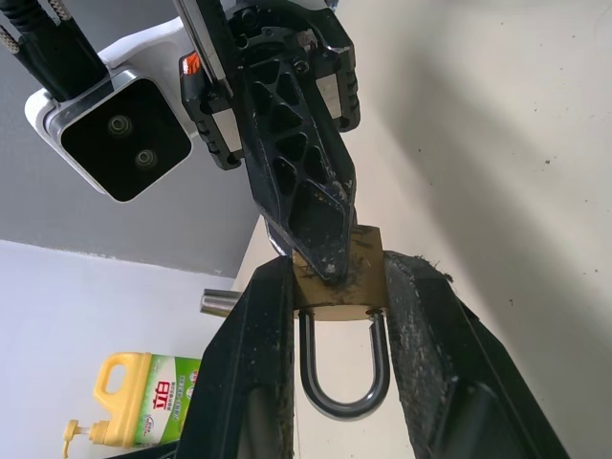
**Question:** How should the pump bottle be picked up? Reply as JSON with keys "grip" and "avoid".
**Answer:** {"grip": "hold the built-in handle and keep it upright", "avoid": "pressing the pump"}

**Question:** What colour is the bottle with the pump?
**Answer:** Yellow

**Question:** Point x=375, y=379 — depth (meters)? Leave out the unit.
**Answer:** 0.090

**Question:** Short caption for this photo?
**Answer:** Robot grippers handling a padlock

